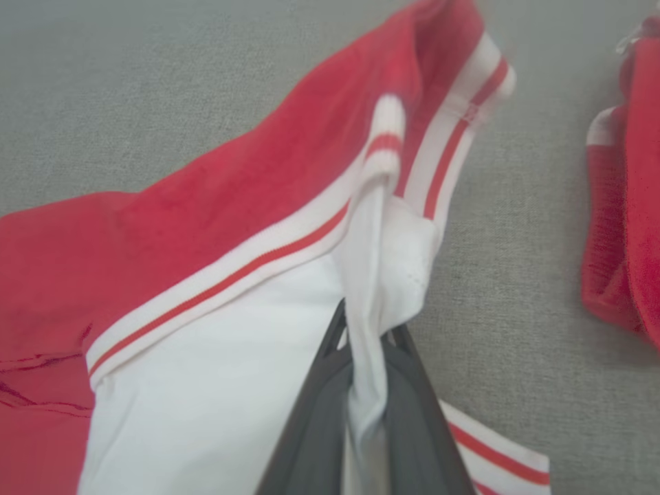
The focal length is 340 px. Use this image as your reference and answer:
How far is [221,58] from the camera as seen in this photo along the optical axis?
231 millimetres

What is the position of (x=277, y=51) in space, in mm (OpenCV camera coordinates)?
(-34, -127, 220)

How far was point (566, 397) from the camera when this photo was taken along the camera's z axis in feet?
0.361

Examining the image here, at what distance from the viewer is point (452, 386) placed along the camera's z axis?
0.389ft

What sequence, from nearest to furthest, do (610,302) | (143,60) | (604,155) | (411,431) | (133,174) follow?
(411,431)
(610,302)
(604,155)
(133,174)
(143,60)

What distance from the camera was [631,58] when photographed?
0.123m

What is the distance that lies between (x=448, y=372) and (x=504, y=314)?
0.104 ft

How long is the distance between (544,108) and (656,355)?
121 millimetres

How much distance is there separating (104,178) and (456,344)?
20.8 cm

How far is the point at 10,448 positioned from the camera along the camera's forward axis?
0.143 metres

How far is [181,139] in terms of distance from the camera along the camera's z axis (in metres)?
0.200

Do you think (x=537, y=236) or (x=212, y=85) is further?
(x=212, y=85)

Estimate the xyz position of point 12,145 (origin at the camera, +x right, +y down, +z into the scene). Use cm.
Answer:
(-22.0, -7.1, 24.3)

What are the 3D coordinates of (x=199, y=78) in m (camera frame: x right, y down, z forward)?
(-0.084, -0.109, 0.224)

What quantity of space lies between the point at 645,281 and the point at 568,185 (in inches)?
2.41

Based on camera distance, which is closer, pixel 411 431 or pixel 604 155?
pixel 411 431

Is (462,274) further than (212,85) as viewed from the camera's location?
No

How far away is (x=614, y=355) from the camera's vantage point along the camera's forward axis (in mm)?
112

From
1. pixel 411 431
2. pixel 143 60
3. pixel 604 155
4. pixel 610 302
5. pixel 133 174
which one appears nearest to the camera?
pixel 411 431

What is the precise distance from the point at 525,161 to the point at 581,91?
54mm

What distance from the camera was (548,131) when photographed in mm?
153

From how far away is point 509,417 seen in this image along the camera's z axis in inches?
4.37
